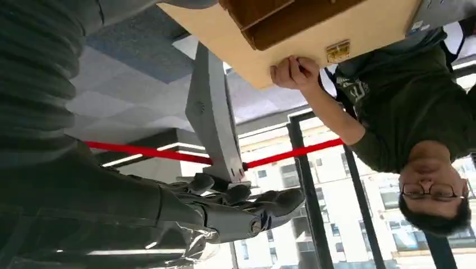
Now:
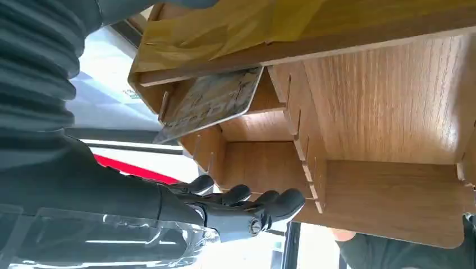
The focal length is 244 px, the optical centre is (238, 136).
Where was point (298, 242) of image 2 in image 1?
[315, 192]
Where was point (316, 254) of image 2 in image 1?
[335, 196]
